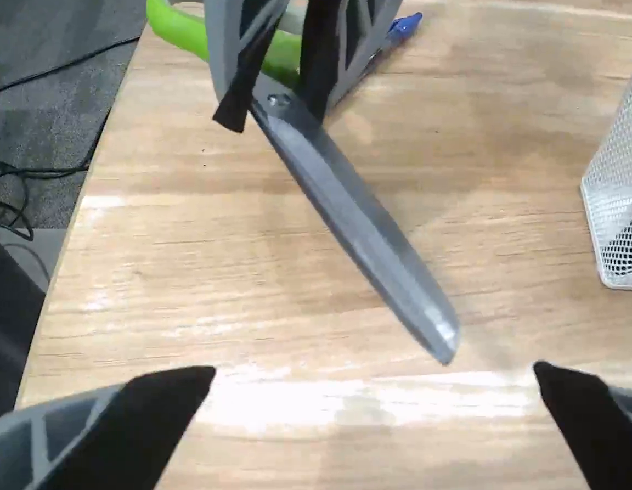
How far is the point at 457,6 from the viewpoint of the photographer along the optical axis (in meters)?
0.36

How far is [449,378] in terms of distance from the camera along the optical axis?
22.9 centimetres

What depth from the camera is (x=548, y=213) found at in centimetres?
27.4

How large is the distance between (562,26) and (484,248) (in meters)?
0.20

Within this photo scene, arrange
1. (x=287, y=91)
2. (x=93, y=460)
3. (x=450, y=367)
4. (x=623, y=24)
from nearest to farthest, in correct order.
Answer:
(x=93, y=460), (x=287, y=91), (x=450, y=367), (x=623, y=24)

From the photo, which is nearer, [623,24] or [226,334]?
[226,334]

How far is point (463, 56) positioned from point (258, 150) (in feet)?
0.49

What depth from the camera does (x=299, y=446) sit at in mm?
215

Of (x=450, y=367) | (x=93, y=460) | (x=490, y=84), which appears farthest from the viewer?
(x=490, y=84)

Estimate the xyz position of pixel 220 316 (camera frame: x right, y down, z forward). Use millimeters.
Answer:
(-43, 32, 241)

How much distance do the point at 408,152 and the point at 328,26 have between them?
5.86 inches

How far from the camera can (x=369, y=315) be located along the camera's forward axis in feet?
0.80

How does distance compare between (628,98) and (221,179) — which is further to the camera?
(221,179)

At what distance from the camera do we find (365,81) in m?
0.32

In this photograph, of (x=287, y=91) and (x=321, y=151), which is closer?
(x=321, y=151)

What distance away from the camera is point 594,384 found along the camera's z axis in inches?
3.61

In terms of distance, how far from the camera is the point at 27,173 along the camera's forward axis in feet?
3.78

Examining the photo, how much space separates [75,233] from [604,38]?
0.36 metres

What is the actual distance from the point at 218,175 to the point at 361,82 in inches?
4.14

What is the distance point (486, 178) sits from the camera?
0.929ft

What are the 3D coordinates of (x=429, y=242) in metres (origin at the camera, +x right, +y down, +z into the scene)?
(0.056, -0.002, 0.263)

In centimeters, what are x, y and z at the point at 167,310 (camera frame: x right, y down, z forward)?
(-6.7, 2.9, 24.2)

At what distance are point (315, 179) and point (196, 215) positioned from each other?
0.15 m
